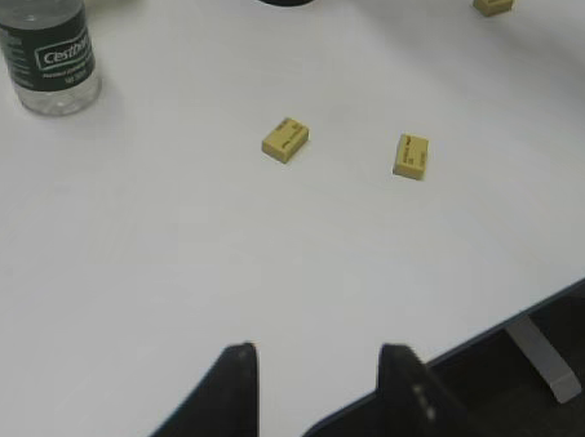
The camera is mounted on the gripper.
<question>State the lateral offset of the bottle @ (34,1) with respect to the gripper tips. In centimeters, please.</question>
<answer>Measured sideways from the fingers, the position of the bottle @ (34,1) is 16.7 cm left.</answer>
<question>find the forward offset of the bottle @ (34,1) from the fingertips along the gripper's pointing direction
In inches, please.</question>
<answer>The forward distance from the fingertips along the gripper's axis to the bottle @ (34,1) is 12.1 in.</answer>
